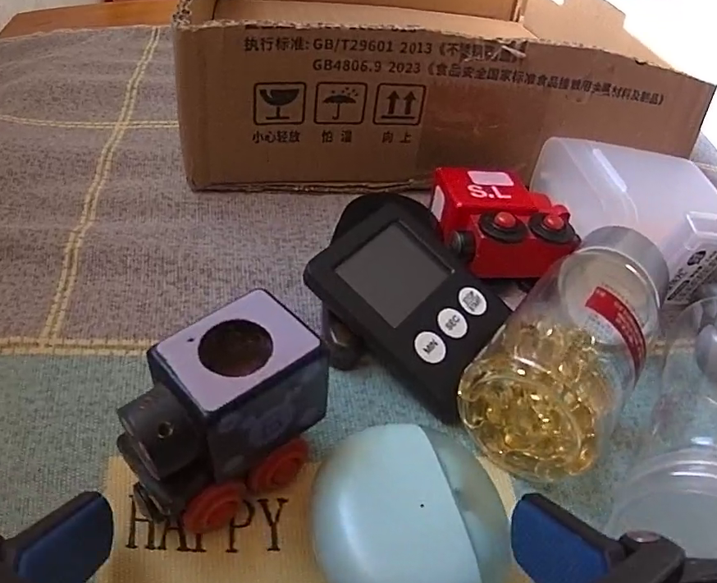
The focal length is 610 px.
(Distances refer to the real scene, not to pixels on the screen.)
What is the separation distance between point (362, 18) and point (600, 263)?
30.6 centimetres

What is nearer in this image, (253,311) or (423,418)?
(253,311)

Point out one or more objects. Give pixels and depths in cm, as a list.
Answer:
- white plastic box (624, 180): 23.7 cm
- open cardboard box (403, 122): 25.0 cm
- red toy train (501, 221): 22.1 cm
- dark toy train (230, 410): 12.8 cm
- capsule bottle (559, 377): 16.3 cm
- pale blue egg-shaped case (411, 533): 13.8 cm

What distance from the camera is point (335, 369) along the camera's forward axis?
20.1 centimetres

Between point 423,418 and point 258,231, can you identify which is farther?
point 258,231

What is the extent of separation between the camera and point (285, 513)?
0.161m

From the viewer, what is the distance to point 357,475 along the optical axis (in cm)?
14.9

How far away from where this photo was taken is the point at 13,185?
0.805ft

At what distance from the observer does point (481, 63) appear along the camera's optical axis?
0.772ft

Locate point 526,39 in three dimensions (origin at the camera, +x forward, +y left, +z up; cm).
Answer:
(23.0, -6.9, 10.4)

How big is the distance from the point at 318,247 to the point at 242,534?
0.122m

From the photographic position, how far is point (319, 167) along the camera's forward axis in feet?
0.850

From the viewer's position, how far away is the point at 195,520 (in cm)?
14.4

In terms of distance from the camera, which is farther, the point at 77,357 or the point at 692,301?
the point at 692,301

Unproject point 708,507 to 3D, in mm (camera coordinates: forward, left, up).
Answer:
(128, -89, -51)

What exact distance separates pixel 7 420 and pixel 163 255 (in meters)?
0.087

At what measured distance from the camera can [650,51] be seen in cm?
30.2

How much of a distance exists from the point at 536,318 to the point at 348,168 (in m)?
0.122
